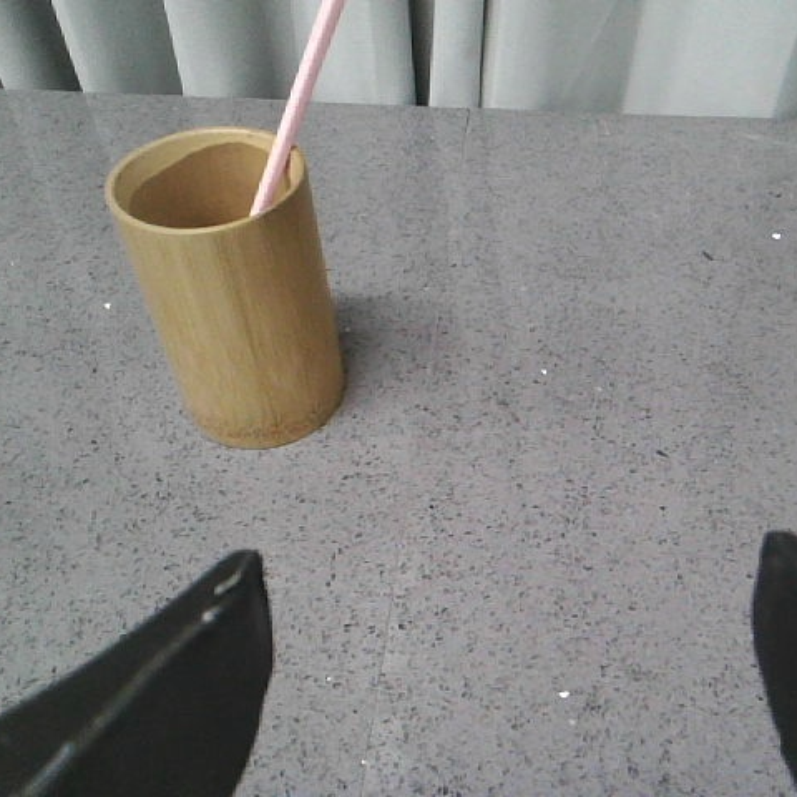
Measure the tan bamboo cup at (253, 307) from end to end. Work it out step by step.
Physical span ≈ 14.7 cm
Endpoints: (187, 132), (302, 435)
Apparent span = √((302 - 187)² + (435 - 132)²) = 324 px
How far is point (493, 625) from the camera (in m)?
0.34
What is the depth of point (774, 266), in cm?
51.9
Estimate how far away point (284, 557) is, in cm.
35.8
